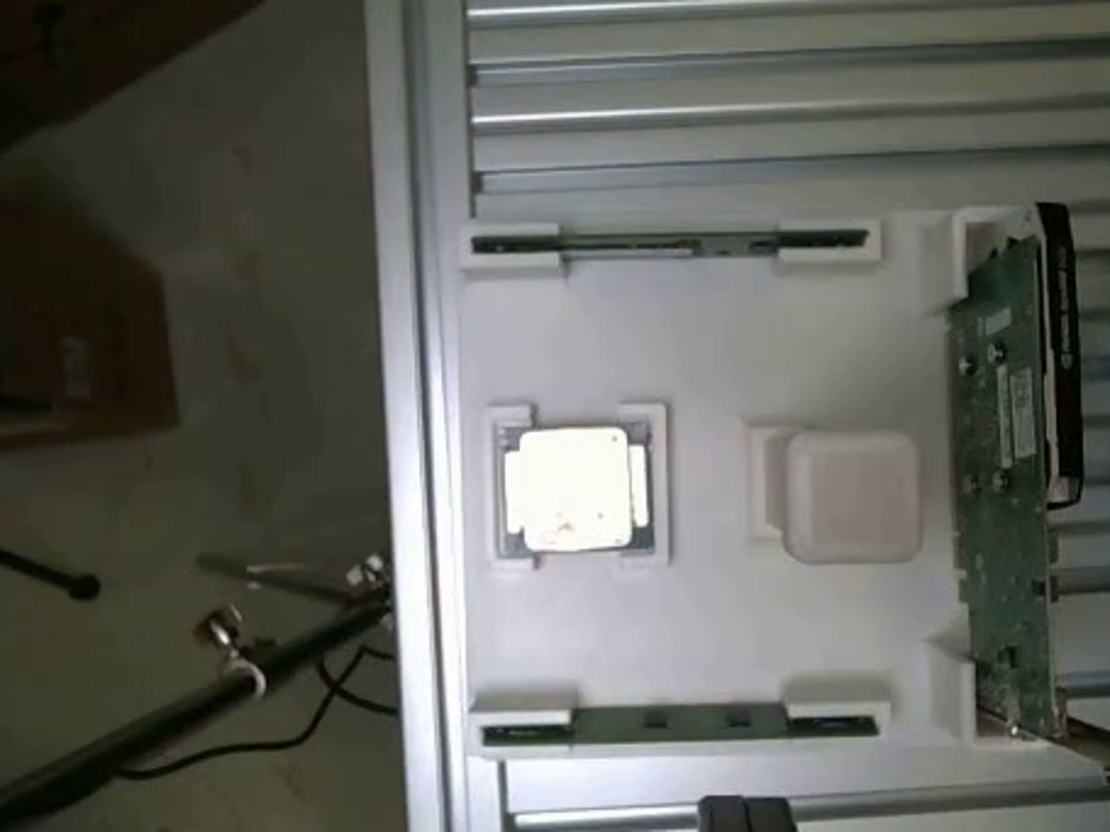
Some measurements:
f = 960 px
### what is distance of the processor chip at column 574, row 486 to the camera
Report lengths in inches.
13.2 inches

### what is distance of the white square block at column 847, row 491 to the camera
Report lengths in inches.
8.1 inches

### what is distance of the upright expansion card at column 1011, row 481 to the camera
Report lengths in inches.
11.6 inches

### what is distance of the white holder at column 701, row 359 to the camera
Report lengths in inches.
13.7 inches

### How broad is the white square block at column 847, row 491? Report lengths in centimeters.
2.9 centimeters

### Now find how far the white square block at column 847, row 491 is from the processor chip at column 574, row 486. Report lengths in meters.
0.147 meters

